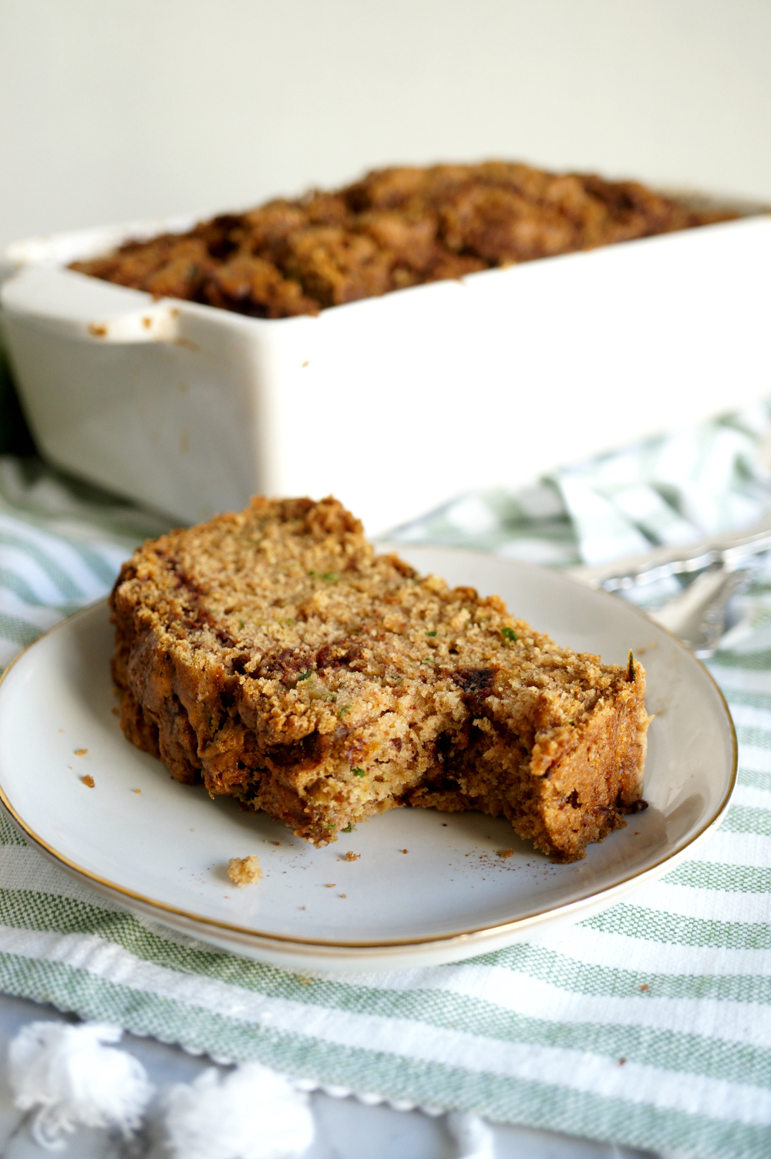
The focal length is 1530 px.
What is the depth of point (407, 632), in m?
0.344
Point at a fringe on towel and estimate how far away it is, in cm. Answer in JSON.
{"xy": [75, 1079], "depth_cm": 26.8}
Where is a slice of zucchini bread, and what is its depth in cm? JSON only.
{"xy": [365, 683], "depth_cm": 31.8}
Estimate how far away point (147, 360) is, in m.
0.420
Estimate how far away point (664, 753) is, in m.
0.334
